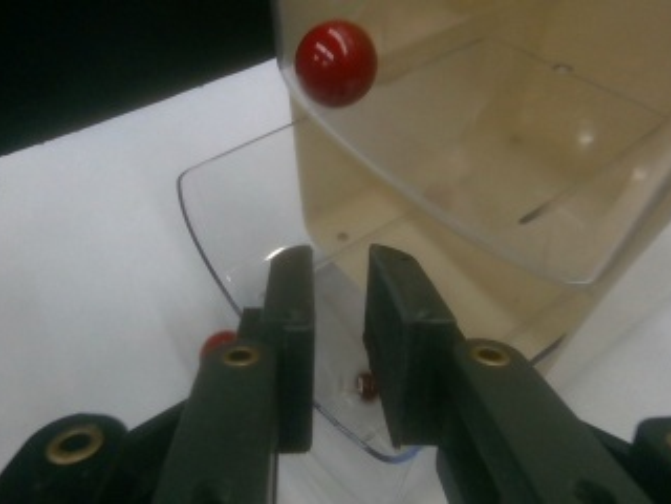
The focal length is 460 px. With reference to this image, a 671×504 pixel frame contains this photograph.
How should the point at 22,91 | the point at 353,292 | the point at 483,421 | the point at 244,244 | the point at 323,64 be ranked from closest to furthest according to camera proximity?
the point at 483,421 < the point at 323,64 < the point at 353,292 < the point at 244,244 < the point at 22,91

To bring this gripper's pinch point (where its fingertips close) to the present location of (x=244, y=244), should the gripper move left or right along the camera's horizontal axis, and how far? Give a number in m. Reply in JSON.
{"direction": "left", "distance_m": 0.049}

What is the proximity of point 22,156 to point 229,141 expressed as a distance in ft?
0.487

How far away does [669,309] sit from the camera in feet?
0.697

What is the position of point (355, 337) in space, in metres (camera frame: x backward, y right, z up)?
(-0.207, 0.009, -0.038)

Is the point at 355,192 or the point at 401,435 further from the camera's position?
the point at 355,192

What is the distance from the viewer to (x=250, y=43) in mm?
367

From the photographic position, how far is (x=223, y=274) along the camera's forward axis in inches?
9.10

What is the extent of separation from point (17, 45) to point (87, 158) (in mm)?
93

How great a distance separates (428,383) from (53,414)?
7.17 inches

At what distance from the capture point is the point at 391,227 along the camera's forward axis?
0.766 feet

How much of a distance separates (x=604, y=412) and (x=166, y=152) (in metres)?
0.277

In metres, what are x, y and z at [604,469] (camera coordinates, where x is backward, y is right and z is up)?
(-0.049, 0.028, -0.023)

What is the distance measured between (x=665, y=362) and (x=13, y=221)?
1.122 ft

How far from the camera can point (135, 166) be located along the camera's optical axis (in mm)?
289

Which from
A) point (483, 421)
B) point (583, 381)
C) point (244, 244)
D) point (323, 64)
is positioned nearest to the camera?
point (483, 421)

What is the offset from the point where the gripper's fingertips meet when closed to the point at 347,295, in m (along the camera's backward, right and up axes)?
(-0.109, 0.005, -0.014)

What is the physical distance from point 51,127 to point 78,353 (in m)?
0.212

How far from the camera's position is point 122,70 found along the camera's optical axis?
1.086 ft

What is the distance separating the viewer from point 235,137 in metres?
0.305

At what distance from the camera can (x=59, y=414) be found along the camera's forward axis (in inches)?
7.30

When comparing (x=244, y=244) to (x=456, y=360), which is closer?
(x=456, y=360)

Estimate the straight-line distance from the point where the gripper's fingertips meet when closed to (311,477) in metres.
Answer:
0.097

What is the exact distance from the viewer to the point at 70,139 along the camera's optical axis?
31.1 cm

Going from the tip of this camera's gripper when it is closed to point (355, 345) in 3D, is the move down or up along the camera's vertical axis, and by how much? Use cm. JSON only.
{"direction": "down", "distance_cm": 3.5}

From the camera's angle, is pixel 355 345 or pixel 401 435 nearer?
pixel 401 435

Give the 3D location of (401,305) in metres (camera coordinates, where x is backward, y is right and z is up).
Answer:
(-0.078, 0.011, -0.009)
